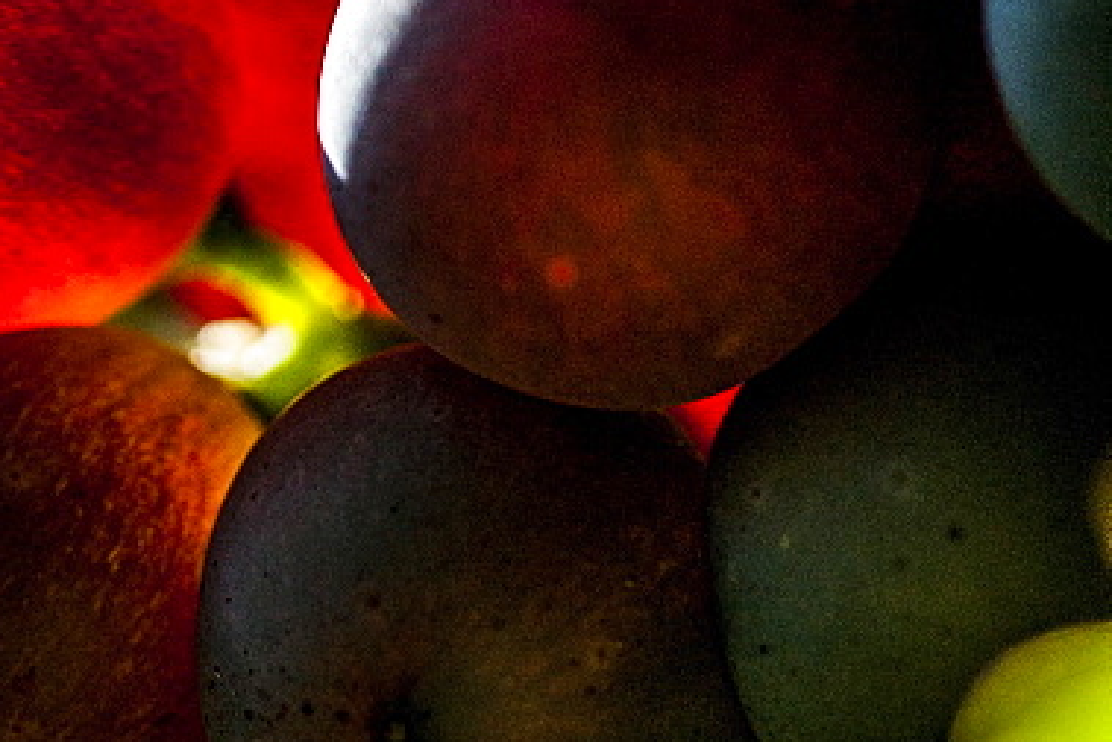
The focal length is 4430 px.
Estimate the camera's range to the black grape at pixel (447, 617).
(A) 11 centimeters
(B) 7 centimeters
A
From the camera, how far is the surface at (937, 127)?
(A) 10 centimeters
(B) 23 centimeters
A
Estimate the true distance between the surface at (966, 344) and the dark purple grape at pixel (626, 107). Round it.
1 centimeter.
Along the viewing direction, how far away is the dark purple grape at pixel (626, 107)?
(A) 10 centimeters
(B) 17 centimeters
A
